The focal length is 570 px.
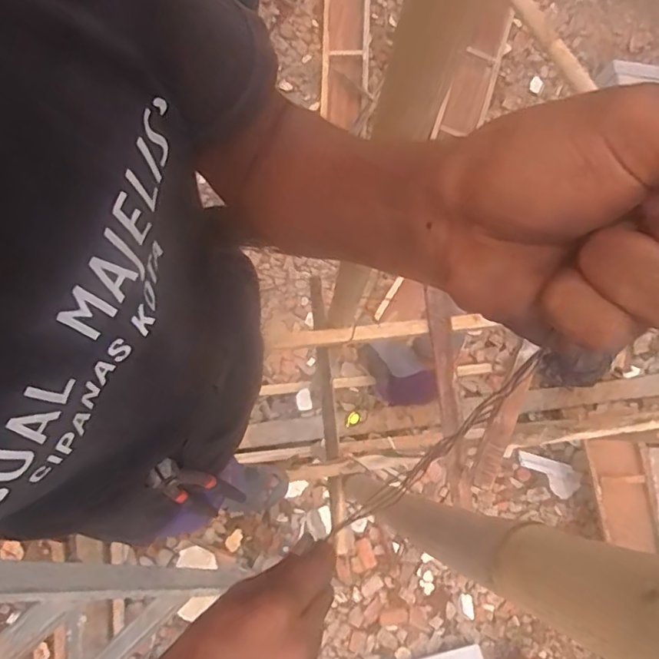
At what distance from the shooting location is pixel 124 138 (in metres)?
0.26

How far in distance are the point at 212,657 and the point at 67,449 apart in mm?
148

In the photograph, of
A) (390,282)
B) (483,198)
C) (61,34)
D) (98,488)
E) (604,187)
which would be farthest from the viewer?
(390,282)

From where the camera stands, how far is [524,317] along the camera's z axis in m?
0.19

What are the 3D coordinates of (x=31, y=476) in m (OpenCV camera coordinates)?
(-0.149, 0.073, 0.287)

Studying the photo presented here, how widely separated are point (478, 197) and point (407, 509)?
2.064ft

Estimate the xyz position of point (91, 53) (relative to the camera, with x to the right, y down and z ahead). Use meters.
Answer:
(-0.095, -0.110, 0.228)

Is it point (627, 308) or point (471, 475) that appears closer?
point (627, 308)

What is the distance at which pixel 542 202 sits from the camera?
0.533 ft

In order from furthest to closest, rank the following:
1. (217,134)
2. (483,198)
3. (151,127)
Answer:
(217,134)
(151,127)
(483,198)

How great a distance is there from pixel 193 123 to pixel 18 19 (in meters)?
0.12

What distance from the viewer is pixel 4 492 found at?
0.889ft

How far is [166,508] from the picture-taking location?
55.0 cm

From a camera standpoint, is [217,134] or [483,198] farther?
[217,134]

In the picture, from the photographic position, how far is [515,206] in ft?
0.55

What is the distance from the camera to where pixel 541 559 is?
0.39 m

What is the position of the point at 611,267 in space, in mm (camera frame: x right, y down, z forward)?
(79, -17, 160)

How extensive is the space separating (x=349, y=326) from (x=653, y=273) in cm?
137.3

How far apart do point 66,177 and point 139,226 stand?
56mm

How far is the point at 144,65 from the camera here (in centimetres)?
25.2

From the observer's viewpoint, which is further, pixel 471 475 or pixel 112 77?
pixel 471 475

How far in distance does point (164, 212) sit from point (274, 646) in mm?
257

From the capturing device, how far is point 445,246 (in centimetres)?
20.2
